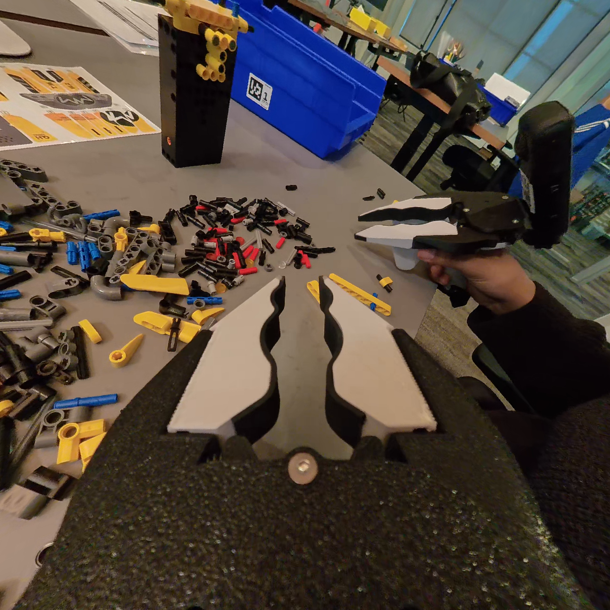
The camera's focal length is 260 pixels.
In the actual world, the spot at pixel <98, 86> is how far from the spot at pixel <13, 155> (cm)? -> 16.2
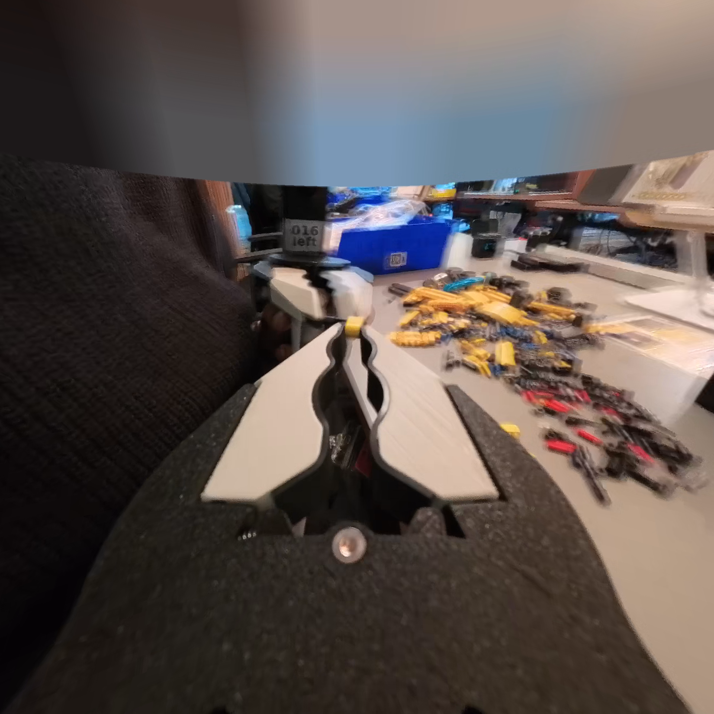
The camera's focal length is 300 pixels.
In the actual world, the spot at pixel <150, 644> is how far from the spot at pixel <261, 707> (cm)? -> 1.8
